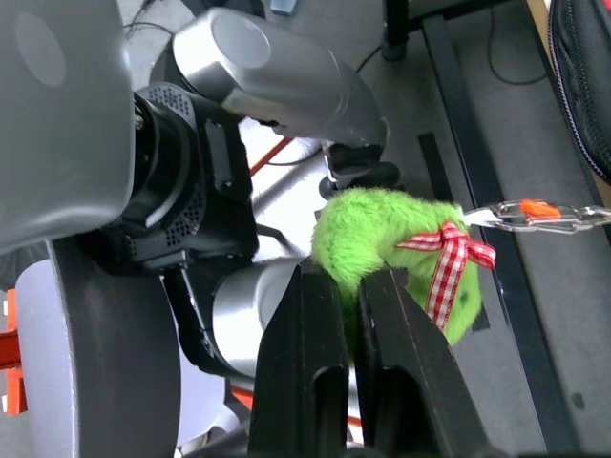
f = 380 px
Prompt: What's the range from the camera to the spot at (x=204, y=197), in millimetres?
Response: 195 mm.

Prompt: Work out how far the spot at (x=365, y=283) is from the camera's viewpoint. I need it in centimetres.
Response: 7.9 cm.

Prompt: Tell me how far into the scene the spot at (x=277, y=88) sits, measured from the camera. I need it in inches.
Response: 12.8 in.

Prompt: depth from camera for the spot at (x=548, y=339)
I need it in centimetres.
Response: 79.9 cm.

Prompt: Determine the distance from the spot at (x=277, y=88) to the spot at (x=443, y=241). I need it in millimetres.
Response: 262 mm.

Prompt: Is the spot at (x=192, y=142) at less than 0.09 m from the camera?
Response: Nope.

